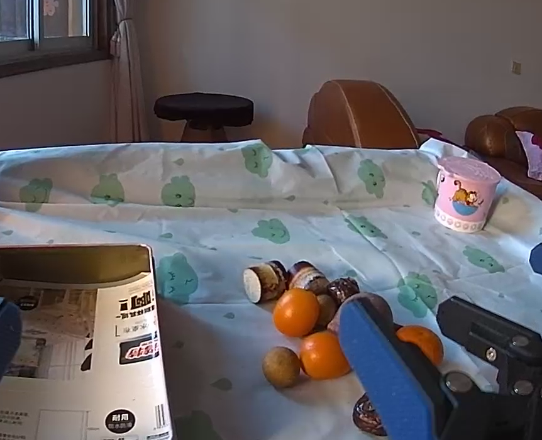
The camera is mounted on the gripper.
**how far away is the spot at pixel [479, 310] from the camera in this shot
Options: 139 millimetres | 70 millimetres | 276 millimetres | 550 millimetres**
139 millimetres

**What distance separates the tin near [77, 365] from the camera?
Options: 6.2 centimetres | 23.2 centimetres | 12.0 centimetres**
23.2 centimetres

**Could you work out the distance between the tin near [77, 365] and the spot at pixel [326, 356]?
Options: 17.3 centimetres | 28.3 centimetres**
17.3 centimetres

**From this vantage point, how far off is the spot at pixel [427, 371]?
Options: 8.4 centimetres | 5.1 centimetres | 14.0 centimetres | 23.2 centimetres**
8.4 centimetres

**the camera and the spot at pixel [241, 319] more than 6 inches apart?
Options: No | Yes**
Yes

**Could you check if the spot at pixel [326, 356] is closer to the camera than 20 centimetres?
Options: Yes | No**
No

